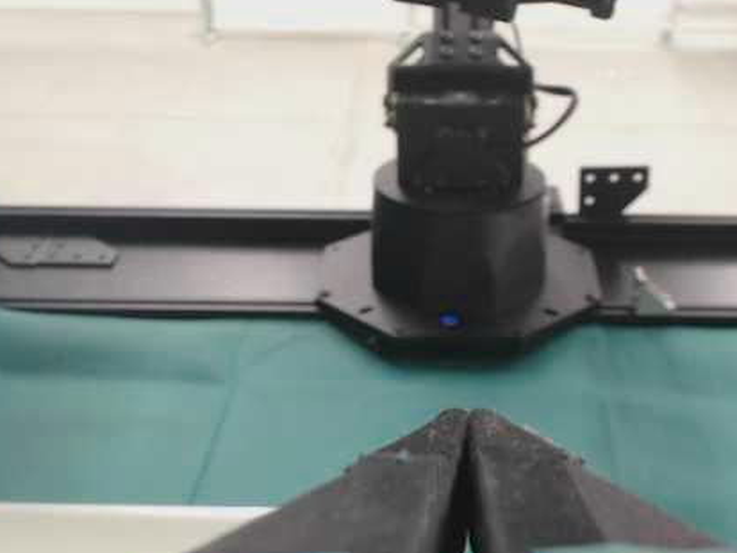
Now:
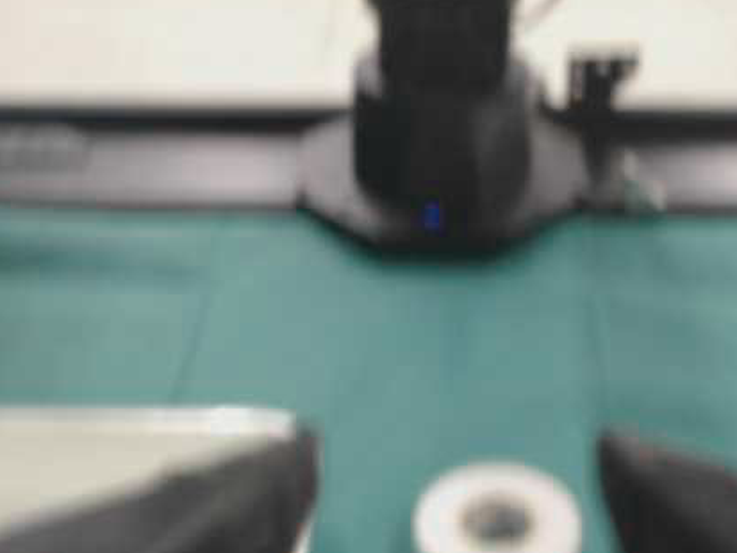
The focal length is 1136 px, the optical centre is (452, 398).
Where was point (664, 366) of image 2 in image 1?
[676, 466]
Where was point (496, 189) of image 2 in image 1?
[511, 296]
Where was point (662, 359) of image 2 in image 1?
[674, 459]
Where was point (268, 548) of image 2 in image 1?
moved
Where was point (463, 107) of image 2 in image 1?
[479, 217]
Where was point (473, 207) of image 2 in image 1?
[488, 313]
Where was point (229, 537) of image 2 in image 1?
on the gripper
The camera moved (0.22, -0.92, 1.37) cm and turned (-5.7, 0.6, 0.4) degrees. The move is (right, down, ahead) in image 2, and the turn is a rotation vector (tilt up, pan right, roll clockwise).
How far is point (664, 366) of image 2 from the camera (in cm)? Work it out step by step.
Same point in image 1: (676, 466)
Lens distortion: small
Without the rotation = (676, 466) rotated by (5.7, -0.6, -0.4) degrees = (664, 351)
Parallax in y = 351 - 366 = -15 px
Pixels from centre = 351 - 398 = -47 px
Depth = (focal length * move down - pixels from centre * move ahead) / parallax = (1136 * (-0.92) - (-47) * 1.37) / (-15) = (-1045.12 - (-64.39)) / (-15) = -980.73 / (-15) = 65.4 cm
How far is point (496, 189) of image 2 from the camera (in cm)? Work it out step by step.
Same point in image 1: (511, 296)
Lens distortion: small
Without the rotation = (511, 296) rotated by (5.7, -0.6, -0.4) degrees = (499, 180)
Parallax in y = 180 - 189 = -9 px, too small to triangulate
Depth ≈ 77.2 cm
